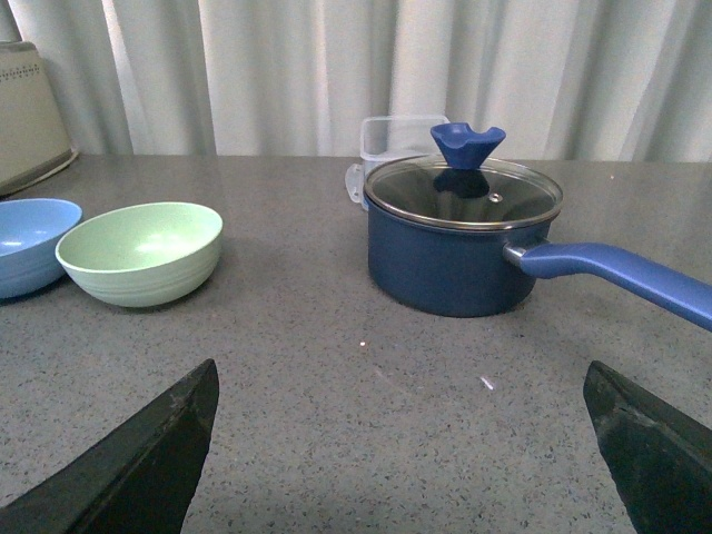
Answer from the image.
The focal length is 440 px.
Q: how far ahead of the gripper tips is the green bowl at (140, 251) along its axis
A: Looks like 32 centimeters.
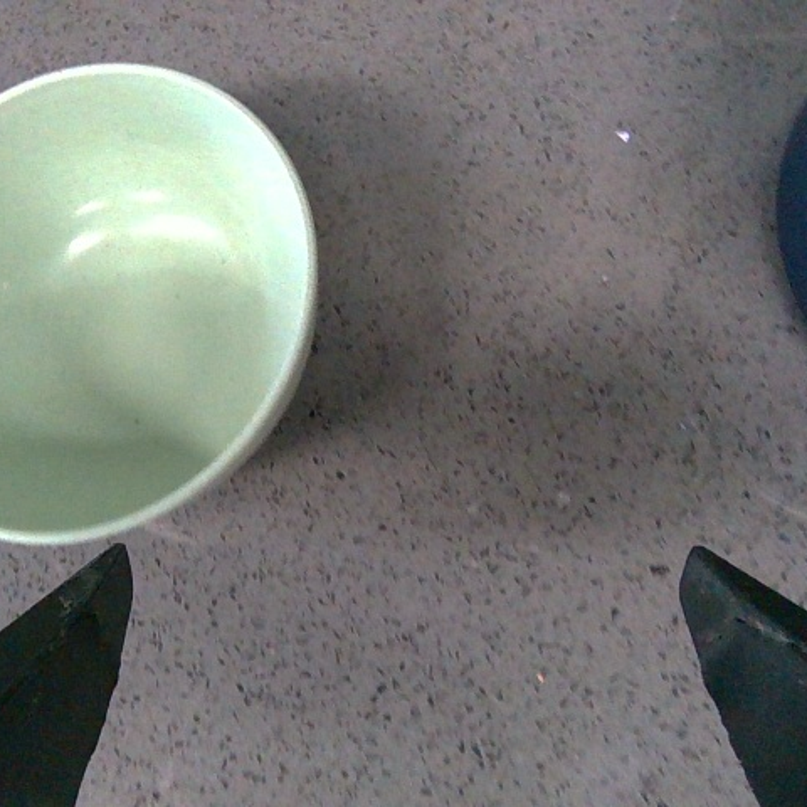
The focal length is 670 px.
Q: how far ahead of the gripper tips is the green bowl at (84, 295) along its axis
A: Looks like 15 centimeters.
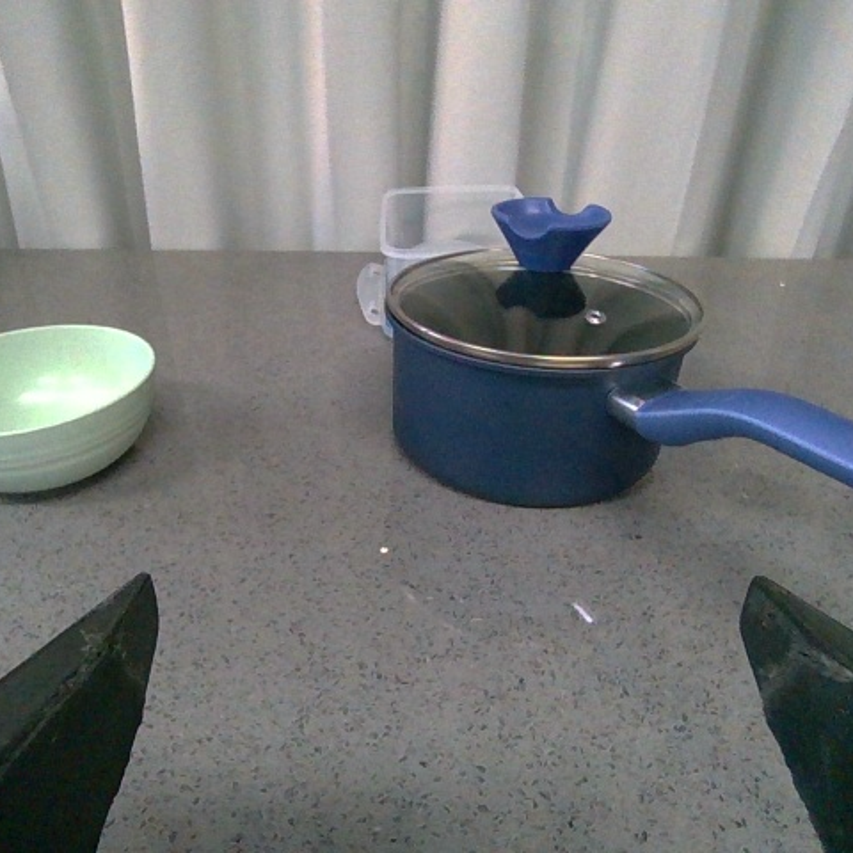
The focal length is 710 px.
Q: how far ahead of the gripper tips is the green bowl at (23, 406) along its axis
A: Looks like 31 centimeters.
